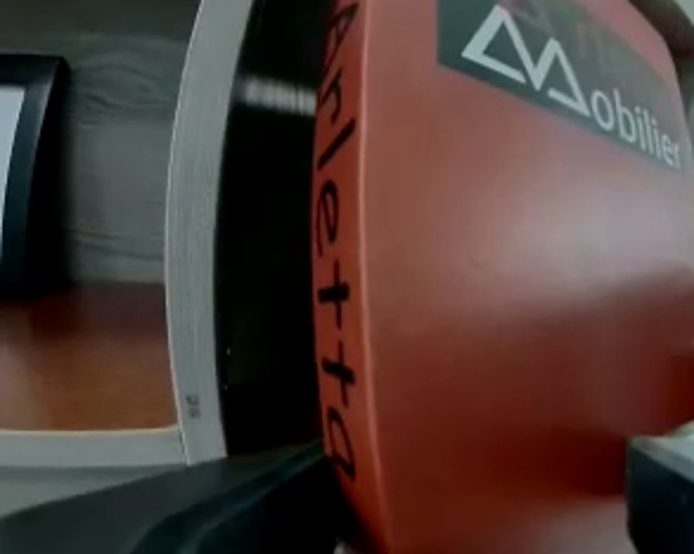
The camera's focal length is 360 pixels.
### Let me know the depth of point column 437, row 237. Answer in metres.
0.084 metres

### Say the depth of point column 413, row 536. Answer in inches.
3.1 inches

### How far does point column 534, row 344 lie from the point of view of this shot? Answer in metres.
0.090 metres

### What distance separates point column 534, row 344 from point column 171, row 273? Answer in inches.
3.8 inches

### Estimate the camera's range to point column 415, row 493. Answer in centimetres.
8.0 centimetres

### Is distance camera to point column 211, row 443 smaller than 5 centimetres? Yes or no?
No

